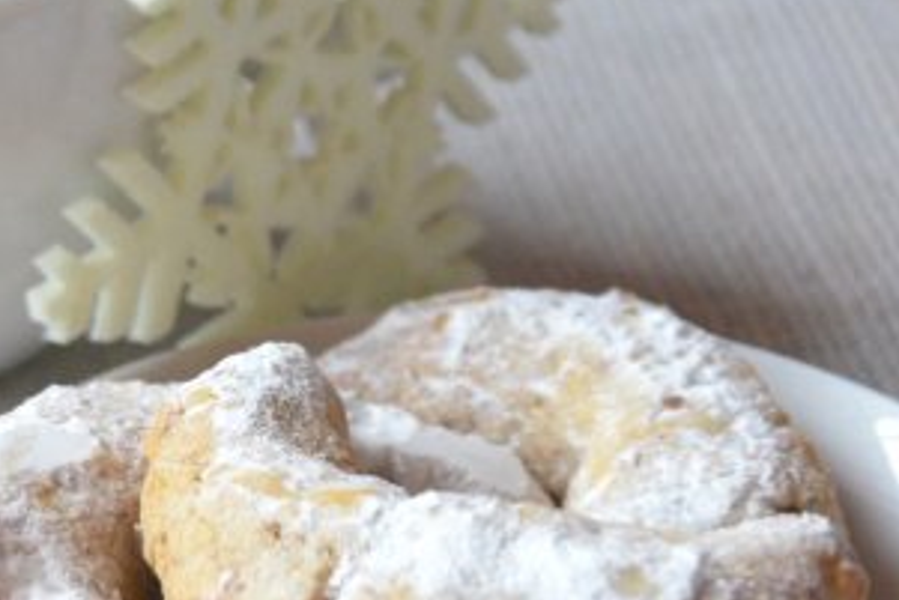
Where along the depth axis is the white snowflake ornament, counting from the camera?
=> Around 46.6 centimetres.
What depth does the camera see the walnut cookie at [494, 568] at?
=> Around 37.7 centimetres.
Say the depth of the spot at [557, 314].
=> Around 43.5 centimetres.
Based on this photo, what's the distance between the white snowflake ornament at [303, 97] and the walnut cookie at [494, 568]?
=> Around 10.3 centimetres.
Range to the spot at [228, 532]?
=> Around 38.6 centimetres.
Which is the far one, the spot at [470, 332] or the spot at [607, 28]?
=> The spot at [607, 28].
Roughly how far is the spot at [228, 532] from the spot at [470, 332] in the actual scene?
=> Around 5.9 centimetres.
